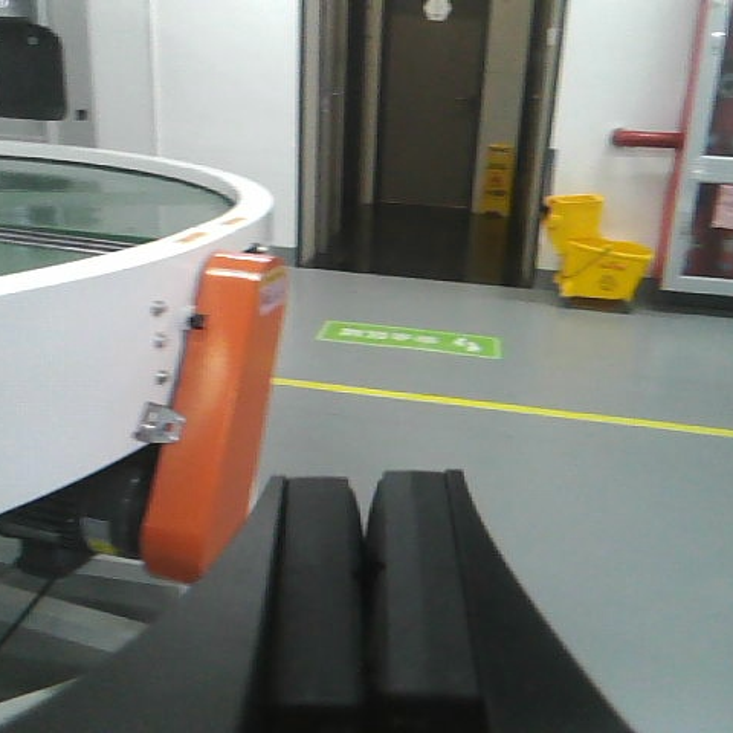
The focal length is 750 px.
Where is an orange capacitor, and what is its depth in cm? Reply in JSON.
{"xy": [203, 480], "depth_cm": 89.9}
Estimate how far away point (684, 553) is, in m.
1.78
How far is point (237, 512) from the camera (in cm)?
96.6
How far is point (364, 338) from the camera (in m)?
3.14
